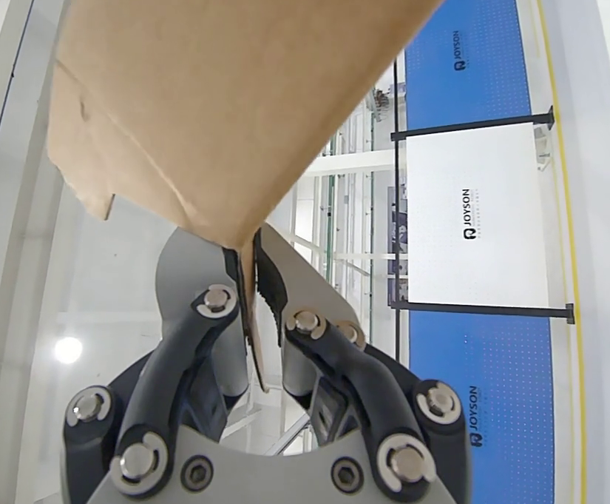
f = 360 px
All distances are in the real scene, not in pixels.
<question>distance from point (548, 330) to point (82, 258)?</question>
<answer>approx. 575.2 cm</answer>
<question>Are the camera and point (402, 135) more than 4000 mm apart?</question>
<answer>nope</answer>
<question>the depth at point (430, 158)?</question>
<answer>approx. 278.9 cm</answer>
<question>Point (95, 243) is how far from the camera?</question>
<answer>approx. 532.8 cm</answer>
